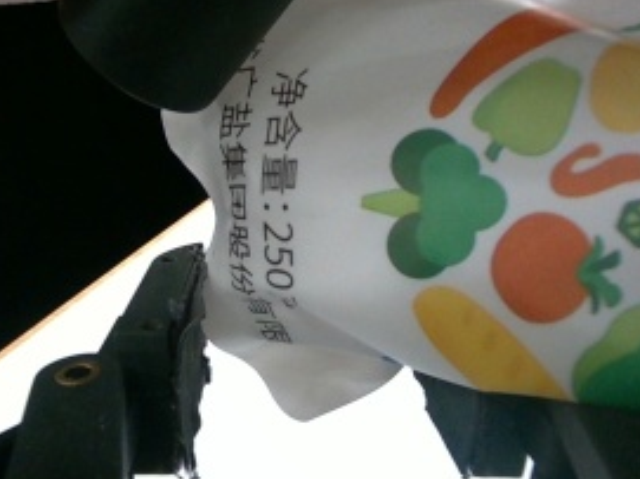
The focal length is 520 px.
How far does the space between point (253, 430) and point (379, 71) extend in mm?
230

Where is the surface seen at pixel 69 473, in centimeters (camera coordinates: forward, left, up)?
(4.9, 2.6, -2.4)

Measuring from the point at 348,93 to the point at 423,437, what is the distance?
21.3cm

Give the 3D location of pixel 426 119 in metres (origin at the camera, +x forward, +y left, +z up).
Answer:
(0.064, -0.012, 0.014)

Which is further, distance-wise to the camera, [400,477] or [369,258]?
[400,477]

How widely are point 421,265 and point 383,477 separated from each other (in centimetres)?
18.7

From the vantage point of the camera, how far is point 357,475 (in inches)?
8.89

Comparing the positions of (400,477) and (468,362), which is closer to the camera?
(468,362)

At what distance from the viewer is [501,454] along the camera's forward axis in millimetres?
75

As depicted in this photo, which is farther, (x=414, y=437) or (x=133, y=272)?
(x=133, y=272)

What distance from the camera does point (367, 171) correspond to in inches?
2.64

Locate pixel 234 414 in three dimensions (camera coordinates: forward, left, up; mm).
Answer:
(271, 46, -94)

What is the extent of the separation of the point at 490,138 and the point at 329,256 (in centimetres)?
2.5

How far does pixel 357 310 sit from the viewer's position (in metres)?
0.07

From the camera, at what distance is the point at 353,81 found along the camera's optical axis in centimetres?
6.8

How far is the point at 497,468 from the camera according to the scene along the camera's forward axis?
0.08m

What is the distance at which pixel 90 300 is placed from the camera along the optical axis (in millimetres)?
429

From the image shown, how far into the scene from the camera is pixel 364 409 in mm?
262

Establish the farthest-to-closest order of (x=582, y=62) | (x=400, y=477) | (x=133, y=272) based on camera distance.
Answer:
(x=133, y=272)
(x=400, y=477)
(x=582, y=62)

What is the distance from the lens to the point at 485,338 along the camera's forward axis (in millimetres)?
66

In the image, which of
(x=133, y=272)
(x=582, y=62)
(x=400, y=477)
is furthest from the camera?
(x=133, y=272)
